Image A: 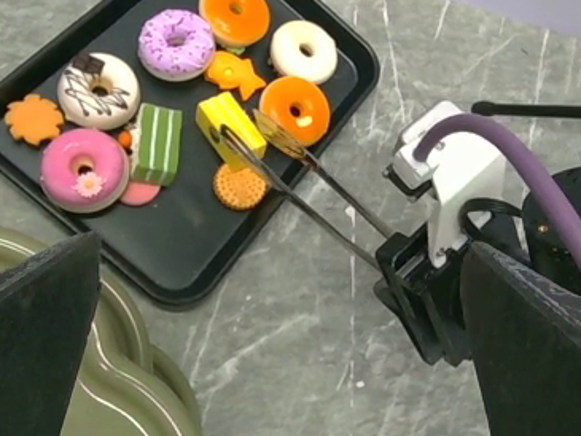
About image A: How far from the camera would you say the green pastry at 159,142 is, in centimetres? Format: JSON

{"estimate_cm": 52.5}

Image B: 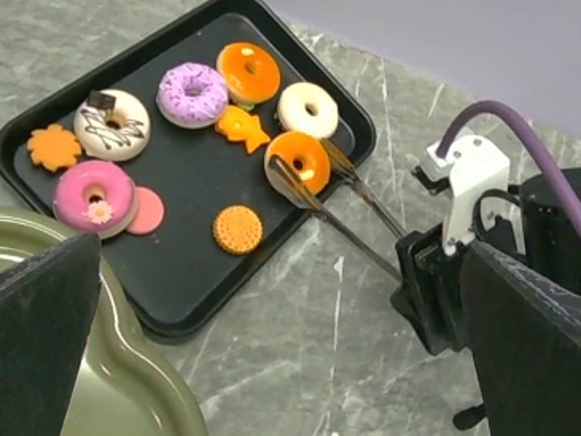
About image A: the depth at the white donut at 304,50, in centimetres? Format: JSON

{"estimate_cm": 61.8}

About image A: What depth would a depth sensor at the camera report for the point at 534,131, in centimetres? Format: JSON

{"estimate_cm": 72.6}

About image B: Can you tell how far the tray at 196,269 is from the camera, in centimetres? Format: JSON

{"estimate_cm": 58.2}

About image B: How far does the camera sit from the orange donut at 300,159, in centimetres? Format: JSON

{"estimate_cm": 63.4}

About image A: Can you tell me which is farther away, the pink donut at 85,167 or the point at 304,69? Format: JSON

{"estimate": "point at 304,69"}

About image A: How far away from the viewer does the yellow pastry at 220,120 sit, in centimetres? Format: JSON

{"estimate_cm": 55.1}

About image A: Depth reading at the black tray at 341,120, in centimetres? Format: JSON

{"estimate_cm": 60.9}

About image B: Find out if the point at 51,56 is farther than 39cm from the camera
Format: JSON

{"estimate": true}

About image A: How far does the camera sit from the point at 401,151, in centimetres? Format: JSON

{"estimate_cm": 31.4}

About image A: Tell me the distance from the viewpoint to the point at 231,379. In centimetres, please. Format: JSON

{"estimate_cm": 53.1}

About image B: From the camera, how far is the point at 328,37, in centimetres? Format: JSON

{"estimate_cm": 74.8}

